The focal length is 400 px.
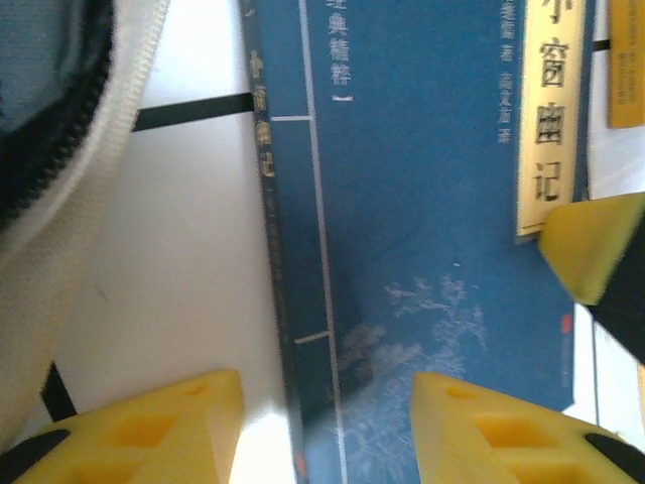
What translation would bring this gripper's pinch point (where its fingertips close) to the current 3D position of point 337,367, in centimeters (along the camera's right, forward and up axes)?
(0.3, 0.4, 0.4)

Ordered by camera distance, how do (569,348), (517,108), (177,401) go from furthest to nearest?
(569,348) → (517,108) → (177,401)

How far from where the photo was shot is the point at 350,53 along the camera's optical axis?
3.48 inches

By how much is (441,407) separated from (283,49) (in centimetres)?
7.6

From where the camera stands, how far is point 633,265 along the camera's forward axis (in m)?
0.103

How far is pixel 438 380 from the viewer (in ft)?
0.276

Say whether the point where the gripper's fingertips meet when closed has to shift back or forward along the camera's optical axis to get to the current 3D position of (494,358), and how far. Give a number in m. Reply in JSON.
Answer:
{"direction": "forward", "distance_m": 0.037}

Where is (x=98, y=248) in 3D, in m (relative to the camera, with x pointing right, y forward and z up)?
(-0.042, 0.076, -0.001)

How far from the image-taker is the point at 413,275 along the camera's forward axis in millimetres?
107

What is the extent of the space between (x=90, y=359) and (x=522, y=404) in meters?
0.083

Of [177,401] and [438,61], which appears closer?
[177,401]

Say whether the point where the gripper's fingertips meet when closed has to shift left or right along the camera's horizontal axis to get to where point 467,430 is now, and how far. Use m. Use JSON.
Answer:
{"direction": "right", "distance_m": 0.023}

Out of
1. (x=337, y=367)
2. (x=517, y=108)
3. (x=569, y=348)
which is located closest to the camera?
(x=337, y=367)

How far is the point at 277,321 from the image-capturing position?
0.095 m

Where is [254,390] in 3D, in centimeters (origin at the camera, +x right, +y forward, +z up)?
(-1.6, 9.7, -3.6)

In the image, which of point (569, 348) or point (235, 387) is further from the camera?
point (569, 348)

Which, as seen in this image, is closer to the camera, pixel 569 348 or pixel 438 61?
pixel 438 61

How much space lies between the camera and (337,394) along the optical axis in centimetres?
9.9

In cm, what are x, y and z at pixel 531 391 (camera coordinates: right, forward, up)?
(7.8, 14.6, -5.4)

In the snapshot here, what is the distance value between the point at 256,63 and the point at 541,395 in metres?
0.152

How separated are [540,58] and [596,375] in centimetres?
15.7

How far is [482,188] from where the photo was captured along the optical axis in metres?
0.118

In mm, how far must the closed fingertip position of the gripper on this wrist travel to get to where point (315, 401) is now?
5

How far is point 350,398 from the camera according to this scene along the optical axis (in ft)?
0.331

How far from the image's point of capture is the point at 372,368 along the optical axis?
103mm

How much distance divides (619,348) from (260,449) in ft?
0.658

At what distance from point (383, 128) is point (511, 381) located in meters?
0.101
